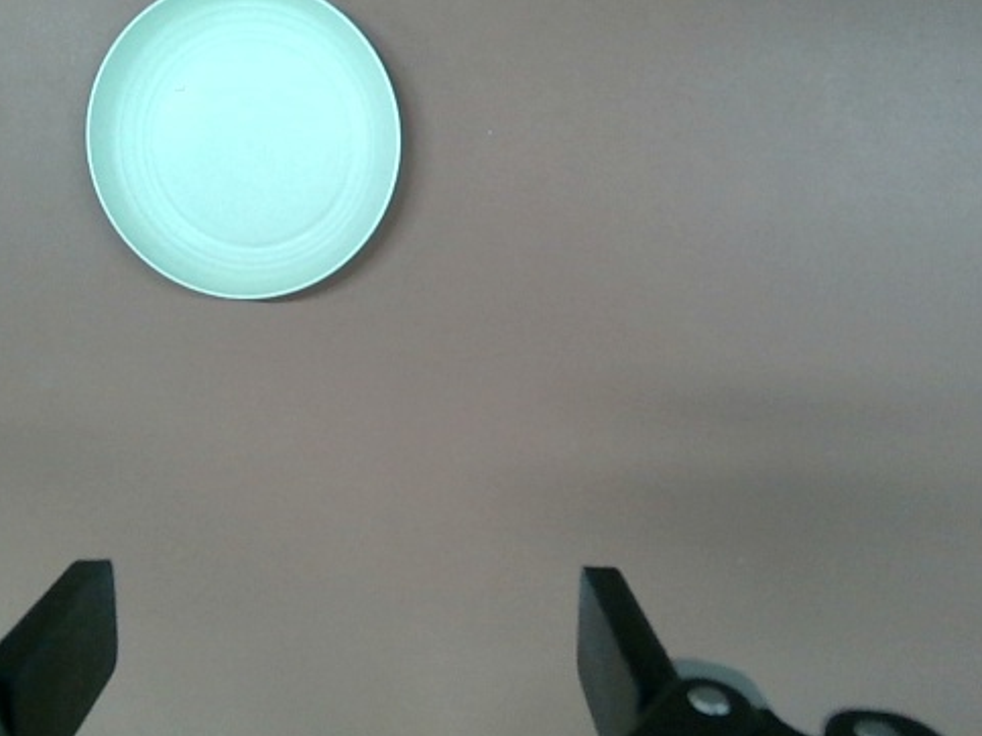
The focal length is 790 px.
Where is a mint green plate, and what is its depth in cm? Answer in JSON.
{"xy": [244, 118], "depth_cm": 57.9}
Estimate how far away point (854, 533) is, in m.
0.596
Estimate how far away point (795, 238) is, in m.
0.572
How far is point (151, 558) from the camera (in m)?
0.629
